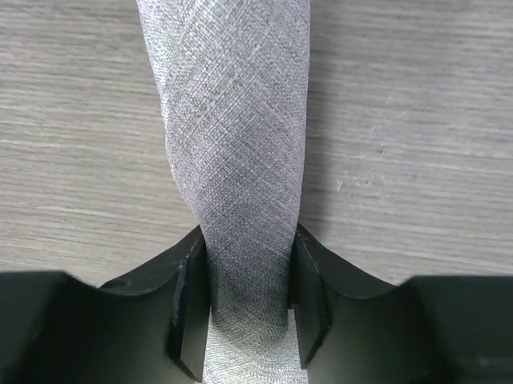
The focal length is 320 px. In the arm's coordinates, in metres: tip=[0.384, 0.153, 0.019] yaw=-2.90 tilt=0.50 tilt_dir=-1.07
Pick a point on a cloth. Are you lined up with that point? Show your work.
Cloth: pixel (228, 59)
Going straight down, the gripper lands at: (251, 229)
Error right in the picture ≈ 0.000 m
Error up in the picture ≈ 0.074 m
Picture right, in the arm's axes = (cos(yaw), sin(yaw)) = (cos(-2.90), sin(-2.90)) = (-0.971, -0.239)
Picture up, in the arm's axes = (-sin(yaw), cos(yaw)) = (0.239, -0.971)
Move = error right · picture right + error up · picture up = 0.000 · (-0.971, -0.239) + 0.074 · (0.239, -0.971) = (0.018, -0.072) m
Target = tip + move = (0.384, 0.153) + (0.018, -0.072) = (0.402, 0.081) m
Distance to move = √(0.018² + (-0.072)²) = 0.074 m
Lined up (within 0.02 m)? 0.074 ≥ 0.02, so no
